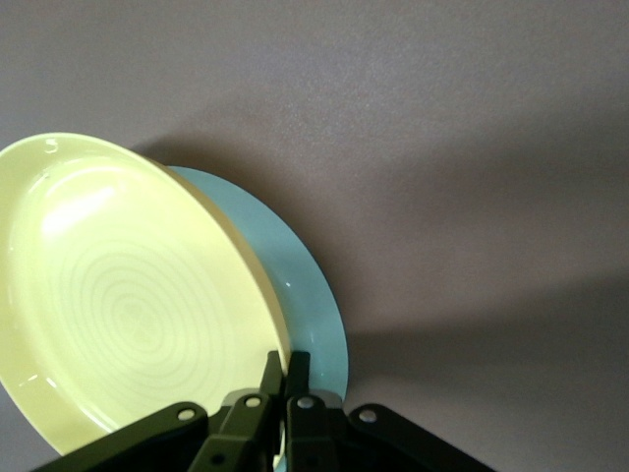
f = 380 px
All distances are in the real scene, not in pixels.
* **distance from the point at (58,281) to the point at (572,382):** 22.9 centimeters
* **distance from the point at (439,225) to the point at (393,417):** 7.0 centimeters
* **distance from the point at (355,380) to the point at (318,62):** 13.6 centimeters
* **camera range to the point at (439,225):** 14.2 centimeters
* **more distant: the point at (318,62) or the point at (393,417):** the point at (318,62)
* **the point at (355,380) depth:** 17.3 centimeters
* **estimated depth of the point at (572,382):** 14.0 centimeters
